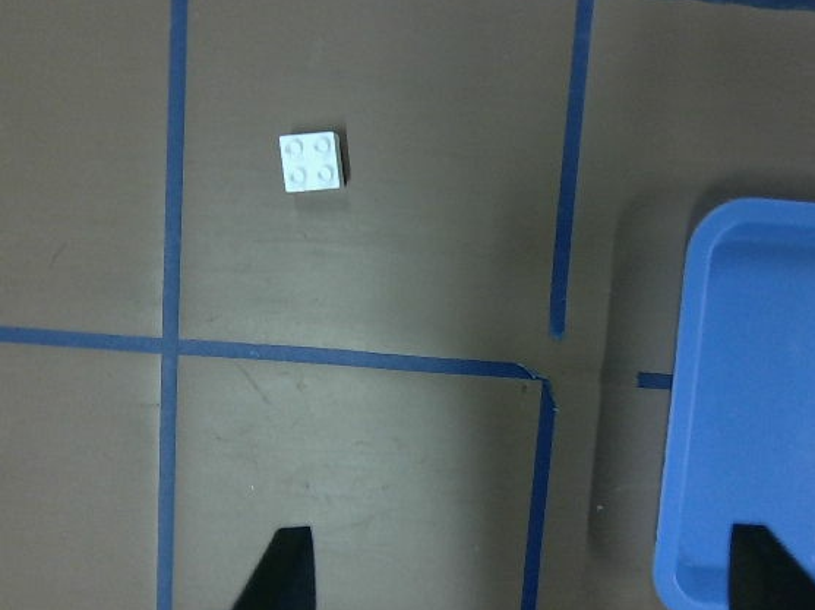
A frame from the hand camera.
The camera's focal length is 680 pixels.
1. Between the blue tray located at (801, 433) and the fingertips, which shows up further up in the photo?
The blue tray located at (801, 433).
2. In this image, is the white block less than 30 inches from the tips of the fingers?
Yep.
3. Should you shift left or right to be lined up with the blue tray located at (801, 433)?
Right.
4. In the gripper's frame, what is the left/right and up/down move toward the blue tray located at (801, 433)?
Right 7.9 inches, then down 2.7 inches.
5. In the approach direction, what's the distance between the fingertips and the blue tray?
Around 11.0 inches.
